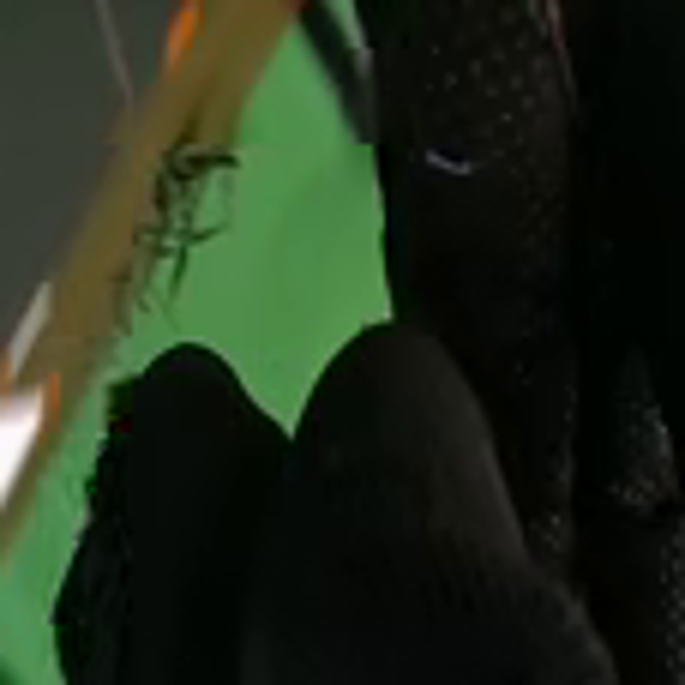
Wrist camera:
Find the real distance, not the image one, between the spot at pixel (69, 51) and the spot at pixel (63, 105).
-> 1.6 cm.
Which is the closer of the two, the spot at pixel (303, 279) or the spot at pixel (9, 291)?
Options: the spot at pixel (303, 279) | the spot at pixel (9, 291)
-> the spot at pixel (9, 291)
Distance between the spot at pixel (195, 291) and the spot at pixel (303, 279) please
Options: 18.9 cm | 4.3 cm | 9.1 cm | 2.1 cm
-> 18.9 cm
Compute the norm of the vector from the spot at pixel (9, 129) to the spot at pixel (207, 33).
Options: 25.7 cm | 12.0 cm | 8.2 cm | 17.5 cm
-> 12.0 cm
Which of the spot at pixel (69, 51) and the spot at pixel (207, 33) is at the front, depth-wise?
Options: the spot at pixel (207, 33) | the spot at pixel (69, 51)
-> the spot at pixel (69, 51)
